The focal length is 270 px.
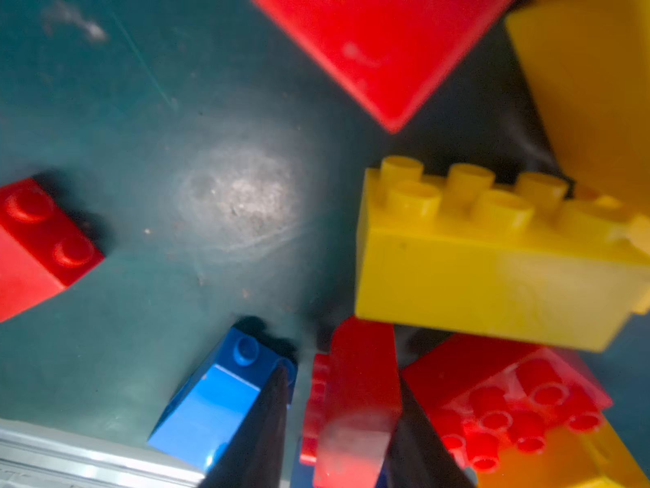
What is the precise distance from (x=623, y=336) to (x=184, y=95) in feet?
0.51

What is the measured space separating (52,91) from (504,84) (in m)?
0.12

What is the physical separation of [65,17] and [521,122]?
11.4 centimetres

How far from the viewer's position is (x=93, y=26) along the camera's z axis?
65 mm

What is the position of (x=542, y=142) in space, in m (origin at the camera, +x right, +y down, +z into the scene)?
(0.055, -0.024, 0.067)

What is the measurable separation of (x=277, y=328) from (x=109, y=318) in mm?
72

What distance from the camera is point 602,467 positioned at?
80mm

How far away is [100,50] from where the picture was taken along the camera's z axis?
0.220 feet

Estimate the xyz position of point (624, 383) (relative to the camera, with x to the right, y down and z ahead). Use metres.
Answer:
(0.113, 0.049, 0.105)

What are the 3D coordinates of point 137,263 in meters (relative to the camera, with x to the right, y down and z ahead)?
(-0.068, 0.006, 0.100)

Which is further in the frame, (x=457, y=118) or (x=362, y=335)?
(x=362, y=335)

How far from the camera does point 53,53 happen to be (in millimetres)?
69

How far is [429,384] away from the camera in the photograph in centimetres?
9.7

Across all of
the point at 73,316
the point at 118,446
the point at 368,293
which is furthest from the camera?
the point at 118,446

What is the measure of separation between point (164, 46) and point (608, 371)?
0.570ft

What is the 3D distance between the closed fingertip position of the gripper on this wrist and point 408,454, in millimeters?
38

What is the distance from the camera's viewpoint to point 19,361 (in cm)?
14.0

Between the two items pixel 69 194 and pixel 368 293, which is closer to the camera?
pixel 368 293

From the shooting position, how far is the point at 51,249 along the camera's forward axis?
85 mm

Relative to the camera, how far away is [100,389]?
0.14 meters

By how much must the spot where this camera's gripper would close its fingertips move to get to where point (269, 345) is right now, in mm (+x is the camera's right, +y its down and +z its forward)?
(-23, -6, 18)

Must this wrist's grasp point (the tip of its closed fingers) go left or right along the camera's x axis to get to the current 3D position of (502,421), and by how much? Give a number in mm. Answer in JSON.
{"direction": "right", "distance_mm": 54}

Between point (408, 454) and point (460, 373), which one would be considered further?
point (460, 373)

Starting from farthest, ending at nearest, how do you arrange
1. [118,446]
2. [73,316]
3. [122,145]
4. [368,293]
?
1. [118,446]
2. [73,316]
3. [122,145]
4. [368,293]

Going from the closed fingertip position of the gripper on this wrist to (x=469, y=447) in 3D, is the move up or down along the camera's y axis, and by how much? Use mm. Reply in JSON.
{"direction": "down", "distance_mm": 17}

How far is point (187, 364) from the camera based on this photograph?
127 millimetres

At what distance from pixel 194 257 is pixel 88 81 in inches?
2.14
